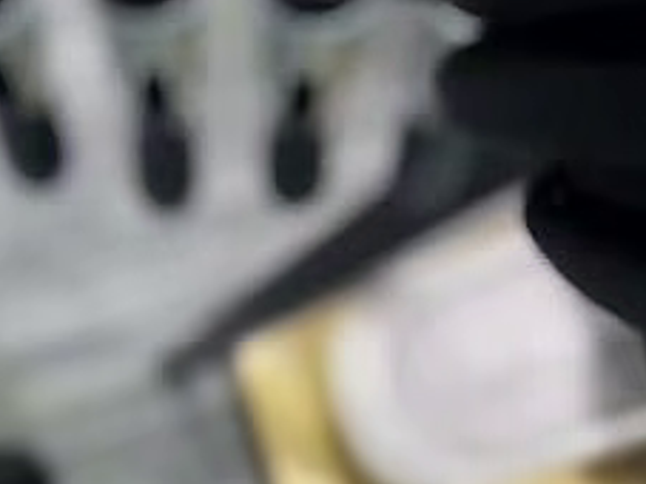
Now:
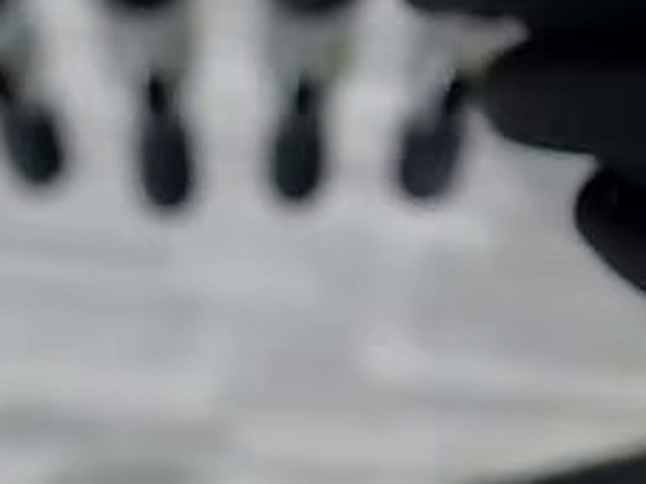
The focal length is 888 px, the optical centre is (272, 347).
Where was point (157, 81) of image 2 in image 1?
on the gripper
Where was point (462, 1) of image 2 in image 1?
on the gripper
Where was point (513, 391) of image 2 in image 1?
[252, 204]
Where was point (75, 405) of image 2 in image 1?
out of view
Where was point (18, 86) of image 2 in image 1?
on the gripper
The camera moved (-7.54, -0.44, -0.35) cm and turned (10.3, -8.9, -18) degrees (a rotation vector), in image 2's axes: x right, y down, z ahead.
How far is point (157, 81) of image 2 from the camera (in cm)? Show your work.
Same point in image 1: it moves with the camera, so can't triangulate
Depth by eye ≈ 14.0 cm
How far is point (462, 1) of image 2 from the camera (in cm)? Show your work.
Same point in image 1: it moves with the camera, so can't triangulate
Depth by eye ≈ 7.3 cm
